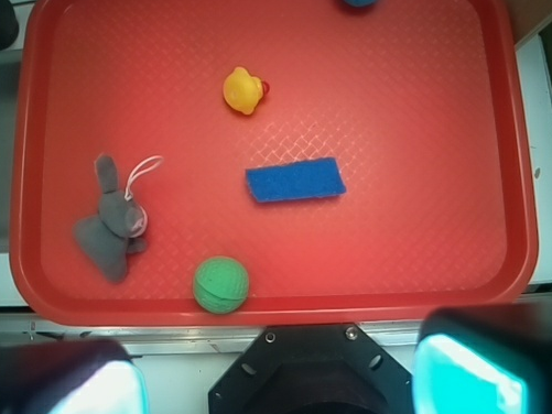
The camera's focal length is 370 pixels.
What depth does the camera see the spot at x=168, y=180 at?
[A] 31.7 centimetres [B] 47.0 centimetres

[A]

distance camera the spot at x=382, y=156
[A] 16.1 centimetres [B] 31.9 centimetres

[B]

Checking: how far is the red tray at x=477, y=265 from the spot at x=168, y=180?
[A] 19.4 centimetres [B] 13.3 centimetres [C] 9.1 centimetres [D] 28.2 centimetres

[D]

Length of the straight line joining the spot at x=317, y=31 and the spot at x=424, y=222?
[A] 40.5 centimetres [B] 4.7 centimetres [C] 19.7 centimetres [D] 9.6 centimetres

[C]

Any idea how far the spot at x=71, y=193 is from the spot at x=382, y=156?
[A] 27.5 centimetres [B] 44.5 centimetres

[A]

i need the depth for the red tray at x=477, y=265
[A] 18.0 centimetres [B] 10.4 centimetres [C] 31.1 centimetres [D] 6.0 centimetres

[C]

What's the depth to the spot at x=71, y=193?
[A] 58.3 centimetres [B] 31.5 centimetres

[B]

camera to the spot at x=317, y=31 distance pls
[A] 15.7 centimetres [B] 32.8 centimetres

[B]

